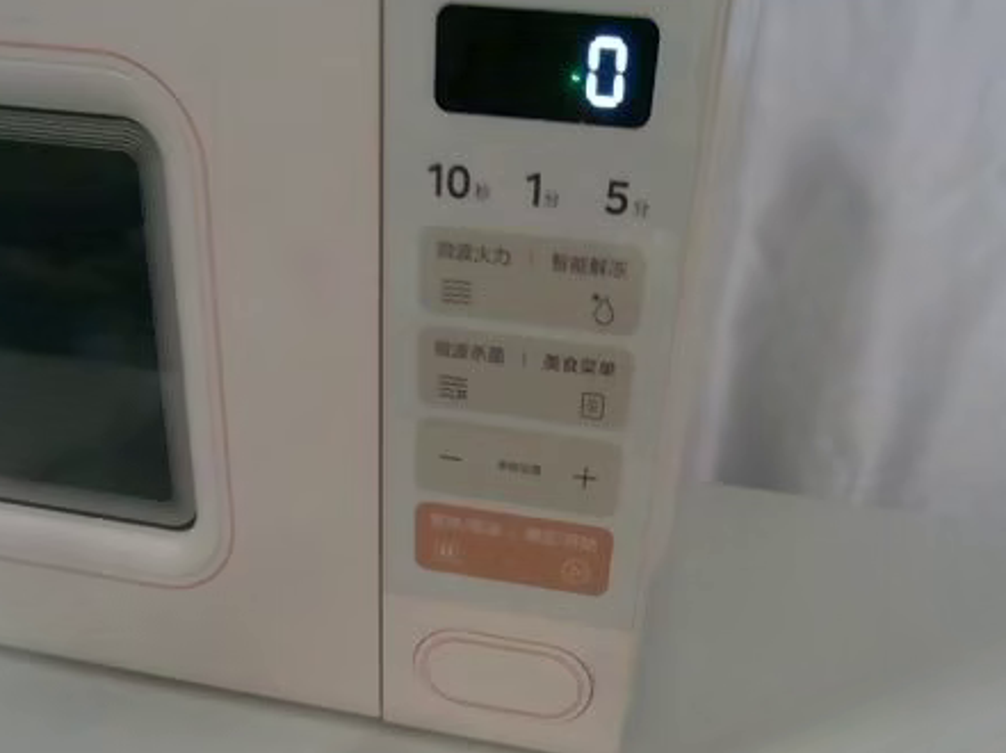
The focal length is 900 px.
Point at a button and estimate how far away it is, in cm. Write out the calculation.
Location: (491, 674)
Edge pixels: (413, 660), (591, 689)
Apparent size = √((591 - 413)² + (689 - 660)²) = 180 px
True size ≈ 5.8 cm
Distance = focal length × true size / apparent size = 900 × 5.8 / 180 = 29.0 cm
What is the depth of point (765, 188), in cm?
53.6
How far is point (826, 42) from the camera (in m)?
0.500
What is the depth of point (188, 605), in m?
0.299
